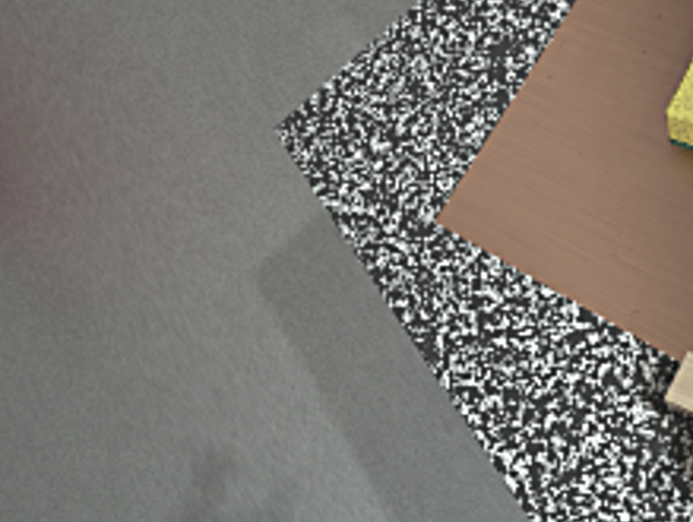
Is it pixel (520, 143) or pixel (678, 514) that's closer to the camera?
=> Pixel (678, 514)
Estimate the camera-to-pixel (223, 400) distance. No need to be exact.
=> 128 cm
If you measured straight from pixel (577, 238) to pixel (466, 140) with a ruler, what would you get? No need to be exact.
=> 11 cm
